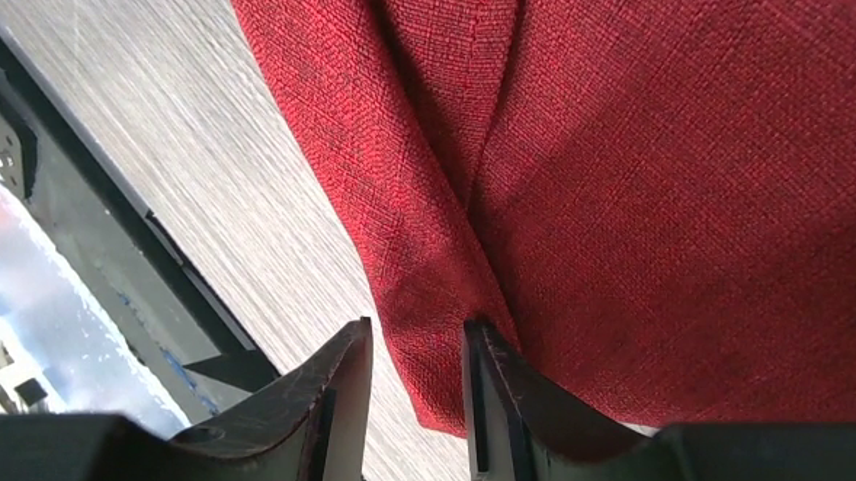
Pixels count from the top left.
Query: How far in the gripper's pointing direction does the cloth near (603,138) lie beyond the fingertips, in m?
Result: about 0.012 m
Query: Which way is the cloth from the gripper, left or right?
Result: right
